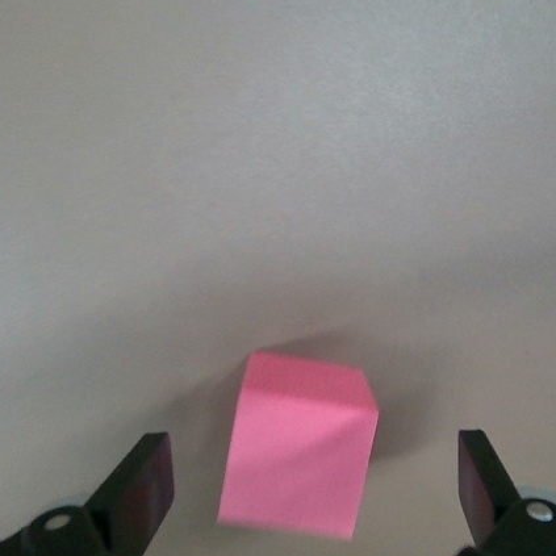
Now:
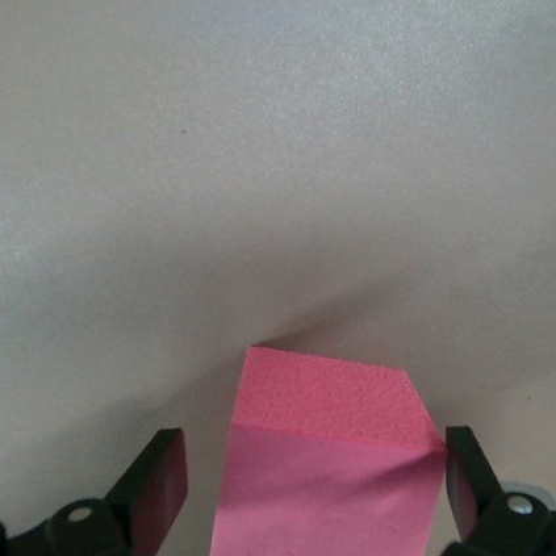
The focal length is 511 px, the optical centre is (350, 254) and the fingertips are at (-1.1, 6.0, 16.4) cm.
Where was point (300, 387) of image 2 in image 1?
[285, 376]
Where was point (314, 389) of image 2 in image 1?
[295, 377]
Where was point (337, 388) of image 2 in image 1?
[310, 377]
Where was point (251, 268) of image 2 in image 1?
[259, 298]
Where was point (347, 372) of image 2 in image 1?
[320, 368]
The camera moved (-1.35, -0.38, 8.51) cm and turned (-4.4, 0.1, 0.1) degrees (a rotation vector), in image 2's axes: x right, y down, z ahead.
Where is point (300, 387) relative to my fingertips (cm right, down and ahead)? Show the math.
Match in image 1: (285, 376)
Lens distortion: small
Corrected for the turn = (285, 376) rotated by (4.4, -0.1, -0.1) degrees = (285, 335)
Disparity in y = 335 − 387 = -52 px
Pixels from centre = 335 − 254 = 81 px
Depth = (focal length × move down − pixels from centre × move ahead) / disparity = (511 × (-0.38) − 81 × 8.51) / (-52) = (-194.18 − 689.31) / (-52) = -883.49 / (-52) = 17.0 cm
Right of the camera = (x − centre x) × depth / focal length = (300 − 350) × 17.0 / 511 = -1.7 cm
Down from the camera = (y − centre y) × depth / focal length = (387 − 254) × 17.0 / 511 = 4.4 cm
Offset = (right, down, depth) − fingertips = (-1.7, 4.4, 17.0) − (-1.1, 6.0, 16.4) = (-0.6, -1.6, 0.6) cm
Would the fingertips close on that exact spot? maybe
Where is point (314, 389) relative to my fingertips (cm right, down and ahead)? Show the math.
Match in image 1: (295, 377)
Lens distortion: small
Corrected for the turn = (295, 377) rotated by (4.4, -0.1, -0.1) degrees = (295, 336)
Disparity in y = 336 − 389 = -53 px
Pixels from centre = 336 − 254 = 82 px
Depth = (focal length × move down − pixels from centre × move ahead) / disparity = (511 × (-0.38) − 82 × 8.51) / (-53) = (-194.18 − 697.82) / (-53) = -892 / (-53) = 16.8 cm
Right of the camera = (x − centre x) × depth / focal length = (314 − 350) × 16.8 / 511 = -1.2 cm
Down from the camera = (y − centre y) × depth / focal length = (389 − 254) × 16.8 / 511 = 4.4 cm
Offset = (right, down, depth) − fingertips = (-1.2, 4.4, 16.8) − (-1.1, 6.0, 16.4) = (-0.1, -1.6, 0.4) cm
Would the fingertips close on that exact spot? maybe
